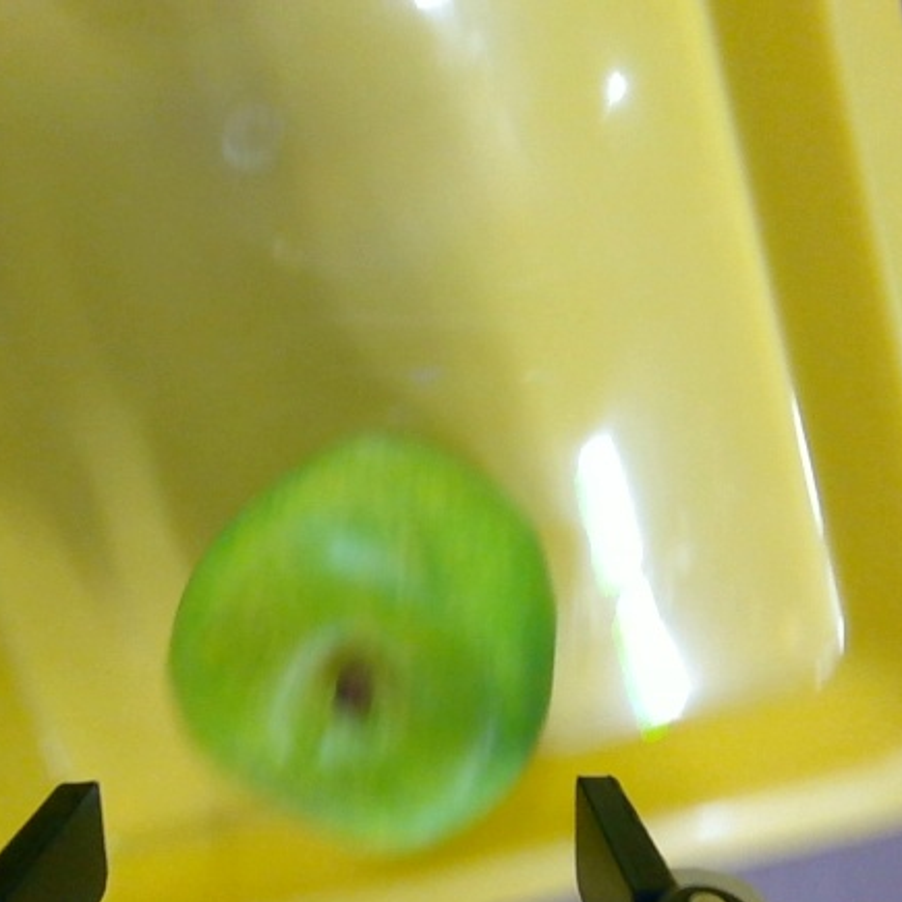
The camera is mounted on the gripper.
Operator: How far does the TCP still need to travel forward to reach the level of the tray near (77, 264)? Roughly is fine.
Robot: About 5 centimetres
Operator: displacement to the green apple near (361, 668), fingertip origin, gripper axes
Roughly is fine.
Robot: Right 1 centimetre, then up 3 centimetres, then back 2 centimetres
Operator: As the gripper's camera sees it, which way, up or down, to aim at the tray near (77, 264)?
Robot: Up
